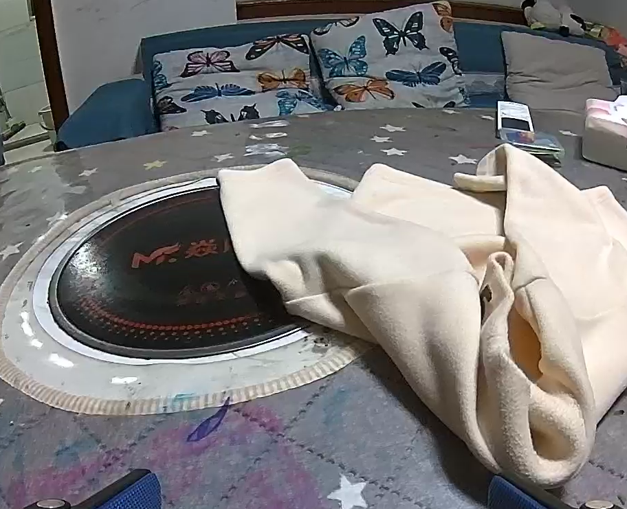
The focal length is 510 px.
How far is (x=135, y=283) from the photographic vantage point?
0.329 metres

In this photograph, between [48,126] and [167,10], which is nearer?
[167,10]

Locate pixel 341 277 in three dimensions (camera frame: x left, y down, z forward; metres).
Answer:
(-0.014, 0.012, 0.266)

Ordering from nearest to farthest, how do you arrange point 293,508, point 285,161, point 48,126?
point 293,508, point 285,161, point 48,126

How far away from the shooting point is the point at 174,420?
0.711 ft

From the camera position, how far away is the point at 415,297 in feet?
0.756

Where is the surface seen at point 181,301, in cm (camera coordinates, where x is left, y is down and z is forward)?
(8.2, 2.7, 30.8)

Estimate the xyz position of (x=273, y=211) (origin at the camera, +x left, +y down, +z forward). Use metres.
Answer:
(0.030, -0.033, 0.395)

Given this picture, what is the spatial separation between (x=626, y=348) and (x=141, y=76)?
213.8 cm

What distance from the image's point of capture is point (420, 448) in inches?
7.79

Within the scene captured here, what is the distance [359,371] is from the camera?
241 mm

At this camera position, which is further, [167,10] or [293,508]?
[167,10]

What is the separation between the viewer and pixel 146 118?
1670 mm

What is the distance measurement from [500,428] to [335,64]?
6.452 ft

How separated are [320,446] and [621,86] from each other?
8.822ft

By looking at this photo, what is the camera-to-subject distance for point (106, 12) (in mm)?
1869

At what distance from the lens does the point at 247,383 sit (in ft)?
0.778

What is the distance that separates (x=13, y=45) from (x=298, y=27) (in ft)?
9.652

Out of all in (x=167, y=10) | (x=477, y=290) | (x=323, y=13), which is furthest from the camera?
(x=323, y=13)

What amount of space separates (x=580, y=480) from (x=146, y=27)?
2224 mm

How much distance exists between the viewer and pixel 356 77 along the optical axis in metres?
1.955

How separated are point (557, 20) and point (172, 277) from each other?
2563 mm

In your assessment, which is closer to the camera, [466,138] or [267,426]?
[267,426]
